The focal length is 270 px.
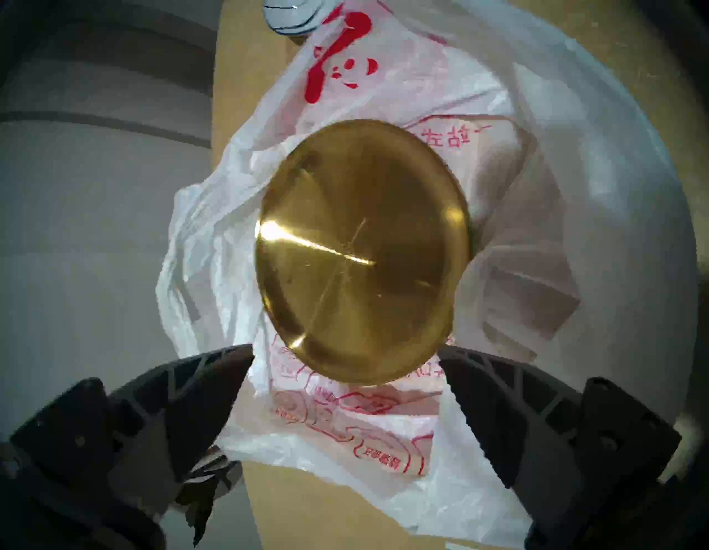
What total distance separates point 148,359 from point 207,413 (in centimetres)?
150.3

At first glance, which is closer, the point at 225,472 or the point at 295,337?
the point at 295,337

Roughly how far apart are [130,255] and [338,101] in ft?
4.468

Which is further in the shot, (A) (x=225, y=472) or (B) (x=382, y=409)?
(A) (x=225, y=472)

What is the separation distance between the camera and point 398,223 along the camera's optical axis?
209mm

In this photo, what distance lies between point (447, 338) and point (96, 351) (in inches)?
58.31

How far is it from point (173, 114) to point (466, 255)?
1.827 metres

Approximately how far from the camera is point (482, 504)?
0.122m

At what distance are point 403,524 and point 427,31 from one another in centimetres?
31.7

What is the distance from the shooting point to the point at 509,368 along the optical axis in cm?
8.1

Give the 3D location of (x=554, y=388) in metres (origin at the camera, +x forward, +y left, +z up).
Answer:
(0.065, -0.056, -0.031)

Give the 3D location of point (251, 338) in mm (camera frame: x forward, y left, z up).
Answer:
(306, 115, -75)

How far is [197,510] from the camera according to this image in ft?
2.839

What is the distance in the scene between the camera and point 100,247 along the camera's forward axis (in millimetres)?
1010

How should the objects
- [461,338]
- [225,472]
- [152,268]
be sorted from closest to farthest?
[461,338] < [225,472] < [152,268]

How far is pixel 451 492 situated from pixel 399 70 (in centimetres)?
27.8

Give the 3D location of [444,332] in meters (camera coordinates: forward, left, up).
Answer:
(0.191, -0.067, -0.042)

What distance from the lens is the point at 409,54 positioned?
172mm

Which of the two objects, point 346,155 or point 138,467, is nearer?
point 138,467

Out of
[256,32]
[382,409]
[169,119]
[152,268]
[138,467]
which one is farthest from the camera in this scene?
[169,119]

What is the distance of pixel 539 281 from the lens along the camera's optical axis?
0.485ft

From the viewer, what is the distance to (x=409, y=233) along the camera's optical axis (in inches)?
8.07

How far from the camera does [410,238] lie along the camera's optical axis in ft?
0.672
